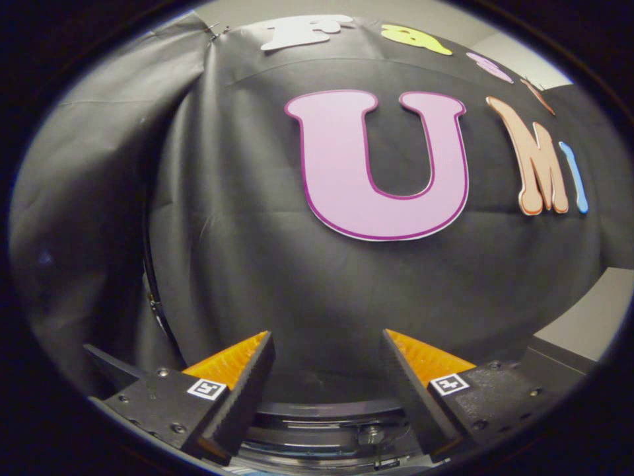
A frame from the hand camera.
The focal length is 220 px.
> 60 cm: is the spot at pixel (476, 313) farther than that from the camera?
no
